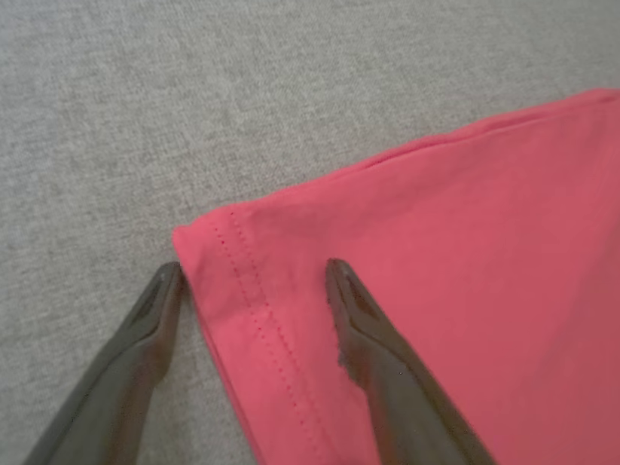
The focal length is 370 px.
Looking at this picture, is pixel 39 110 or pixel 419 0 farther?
pixel 419 0

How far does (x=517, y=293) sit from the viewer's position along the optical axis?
126 millimetres

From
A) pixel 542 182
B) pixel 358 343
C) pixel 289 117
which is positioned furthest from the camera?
pixel 542 182

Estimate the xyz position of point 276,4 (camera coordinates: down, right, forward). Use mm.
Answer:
(-81, -12, 131)

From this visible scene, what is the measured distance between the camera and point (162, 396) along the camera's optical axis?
84 millimetres

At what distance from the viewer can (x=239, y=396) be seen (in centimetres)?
8.9

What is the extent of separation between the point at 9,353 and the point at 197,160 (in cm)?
6.8

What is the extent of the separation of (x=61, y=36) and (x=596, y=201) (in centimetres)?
19.1

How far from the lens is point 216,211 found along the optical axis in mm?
99

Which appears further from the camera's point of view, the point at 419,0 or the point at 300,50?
the point at 419,0

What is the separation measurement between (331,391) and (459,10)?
160mm

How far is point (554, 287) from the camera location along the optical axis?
5.18 inches

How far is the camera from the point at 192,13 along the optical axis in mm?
118

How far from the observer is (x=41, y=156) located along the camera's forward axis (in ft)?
0.289

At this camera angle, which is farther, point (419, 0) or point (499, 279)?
point (419, 0)

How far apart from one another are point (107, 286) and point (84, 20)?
0.274ft

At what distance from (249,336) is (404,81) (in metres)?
0.105

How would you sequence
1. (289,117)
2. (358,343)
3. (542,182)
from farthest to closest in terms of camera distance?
(542,182)
(289,117)
(358,343)

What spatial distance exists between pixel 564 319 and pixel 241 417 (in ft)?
0.354

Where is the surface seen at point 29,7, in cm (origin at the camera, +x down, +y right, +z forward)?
(-6.9, -8.5, 9.9)

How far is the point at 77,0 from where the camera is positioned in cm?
10.6

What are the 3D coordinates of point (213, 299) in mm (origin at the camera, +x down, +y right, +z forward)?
(17, -25, 93)

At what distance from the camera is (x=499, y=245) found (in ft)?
0.424
